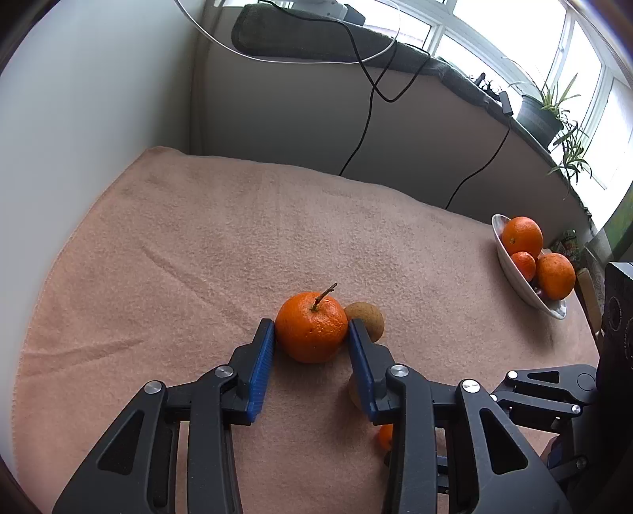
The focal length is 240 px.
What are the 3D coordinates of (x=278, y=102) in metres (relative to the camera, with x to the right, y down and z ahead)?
(-0.049, -0.234, 0.297)

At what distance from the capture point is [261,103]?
0.297 meters

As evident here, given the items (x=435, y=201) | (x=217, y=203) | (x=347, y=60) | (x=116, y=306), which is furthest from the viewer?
(x=435, y=201)

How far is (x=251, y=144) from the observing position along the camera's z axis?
34.7cm

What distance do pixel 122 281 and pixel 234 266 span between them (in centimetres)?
7.4

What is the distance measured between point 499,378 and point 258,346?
19.1 centimetres

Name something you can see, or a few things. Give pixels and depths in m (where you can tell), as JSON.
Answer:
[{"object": "white ceramic bowl", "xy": [524, 291]}, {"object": "round stemmed orange tangerine", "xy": [311, 331], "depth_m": 0.105}, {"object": "peach-cloth counter", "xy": [198, 257], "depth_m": 0.143}]

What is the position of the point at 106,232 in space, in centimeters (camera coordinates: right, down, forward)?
(-14.9, -2.2, 12.8)

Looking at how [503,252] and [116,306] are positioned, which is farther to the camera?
[503,252]

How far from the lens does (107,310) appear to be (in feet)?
0.331

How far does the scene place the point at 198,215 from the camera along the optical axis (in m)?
0.165

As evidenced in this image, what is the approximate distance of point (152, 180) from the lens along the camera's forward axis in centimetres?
17.4

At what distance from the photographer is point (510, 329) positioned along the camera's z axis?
0.177 meters

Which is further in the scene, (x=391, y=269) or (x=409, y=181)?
(x=409, y=181)

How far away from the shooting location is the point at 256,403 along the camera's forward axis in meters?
0.072

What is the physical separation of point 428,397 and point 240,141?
395 mm

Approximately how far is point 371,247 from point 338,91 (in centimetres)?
25.2

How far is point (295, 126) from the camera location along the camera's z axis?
0.326 m
